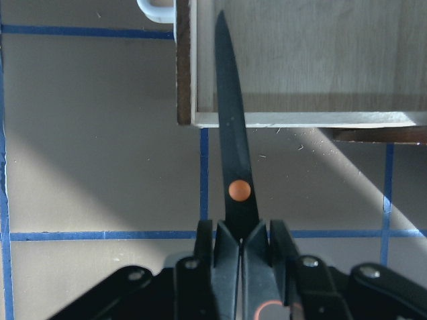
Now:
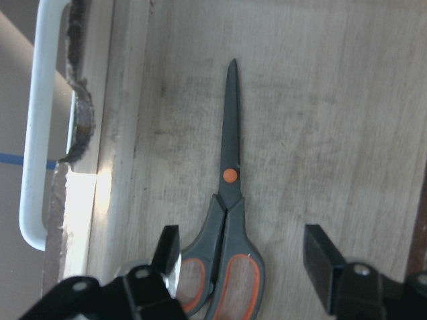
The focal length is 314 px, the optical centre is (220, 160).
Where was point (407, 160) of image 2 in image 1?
out of view
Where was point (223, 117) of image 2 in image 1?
out of view
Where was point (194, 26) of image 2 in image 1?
out of view
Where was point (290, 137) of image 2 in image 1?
out of view
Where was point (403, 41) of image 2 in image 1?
out of view
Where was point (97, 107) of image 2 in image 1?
out of view
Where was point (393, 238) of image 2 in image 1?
out of view
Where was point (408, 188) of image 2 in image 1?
out of view
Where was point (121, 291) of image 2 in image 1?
on the gripper
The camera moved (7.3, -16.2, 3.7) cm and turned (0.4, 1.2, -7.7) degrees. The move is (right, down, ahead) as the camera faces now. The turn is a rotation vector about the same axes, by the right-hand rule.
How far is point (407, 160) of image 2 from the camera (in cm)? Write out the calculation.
Match in image 1: out of view, so can't triangulate
Depth ≈ 21.8 cm
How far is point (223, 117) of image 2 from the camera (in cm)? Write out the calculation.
Match in image 1: out of view, so can't triangulate
Depth ≈ 22.0 cm
